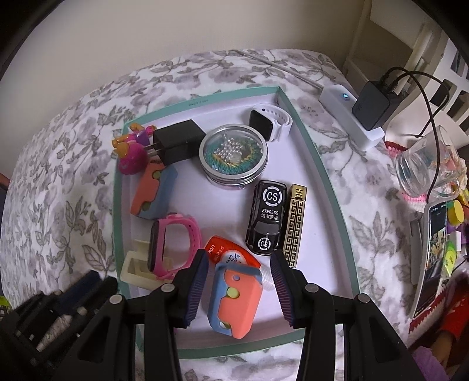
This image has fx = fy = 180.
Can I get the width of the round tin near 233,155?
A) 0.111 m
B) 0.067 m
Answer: B
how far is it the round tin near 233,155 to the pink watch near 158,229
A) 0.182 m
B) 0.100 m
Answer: B
